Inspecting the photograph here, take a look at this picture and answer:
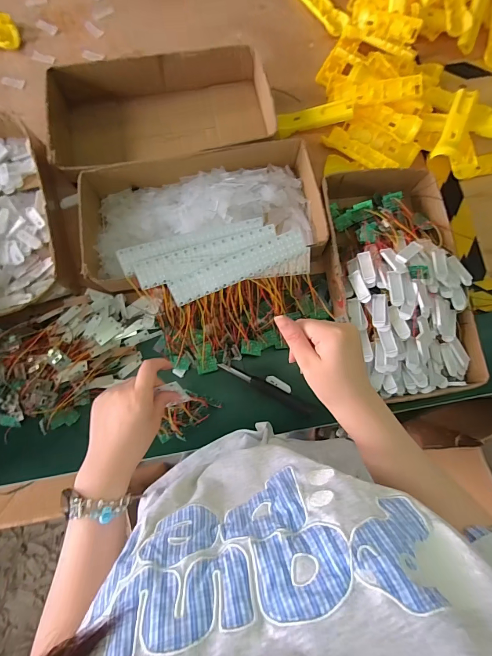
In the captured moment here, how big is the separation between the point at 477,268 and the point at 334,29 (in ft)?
2.024

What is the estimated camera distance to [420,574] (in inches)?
7.43

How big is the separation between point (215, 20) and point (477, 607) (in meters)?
1.050

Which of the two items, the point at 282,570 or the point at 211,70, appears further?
the point at 211,70

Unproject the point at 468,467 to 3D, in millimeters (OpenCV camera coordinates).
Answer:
(560, 352, 868)

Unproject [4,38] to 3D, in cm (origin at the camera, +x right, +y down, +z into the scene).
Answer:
(-50.8, -60.9, 72.4)

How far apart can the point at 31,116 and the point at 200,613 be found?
879 mm

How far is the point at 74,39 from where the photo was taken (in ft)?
2.475

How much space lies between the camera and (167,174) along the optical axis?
0.682 metres

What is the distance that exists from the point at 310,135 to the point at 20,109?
23.51 inches

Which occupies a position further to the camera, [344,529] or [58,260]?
[58,260]

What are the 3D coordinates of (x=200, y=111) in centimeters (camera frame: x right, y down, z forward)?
(-9.6, -45.9, 72.9)

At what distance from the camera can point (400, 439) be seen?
333 millimetres

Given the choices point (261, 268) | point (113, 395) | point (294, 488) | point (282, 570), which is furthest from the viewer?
point (261, 268)

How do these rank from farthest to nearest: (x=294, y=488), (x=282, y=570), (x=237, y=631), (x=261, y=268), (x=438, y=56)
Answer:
(x=438, y=56) → (x=261, y=268) → (x=294, y=488) → (x=282, y=570) → (x=237, y=631)

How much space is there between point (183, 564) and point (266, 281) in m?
0.446

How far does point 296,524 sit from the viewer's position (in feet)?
0.753

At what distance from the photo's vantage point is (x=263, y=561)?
0.208m

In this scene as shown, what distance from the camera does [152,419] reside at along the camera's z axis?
0.369 meters

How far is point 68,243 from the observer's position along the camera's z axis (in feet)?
2.195

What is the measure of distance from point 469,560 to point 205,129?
0.791 m

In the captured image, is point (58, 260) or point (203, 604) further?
point (58, 260)

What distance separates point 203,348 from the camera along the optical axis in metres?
0.610
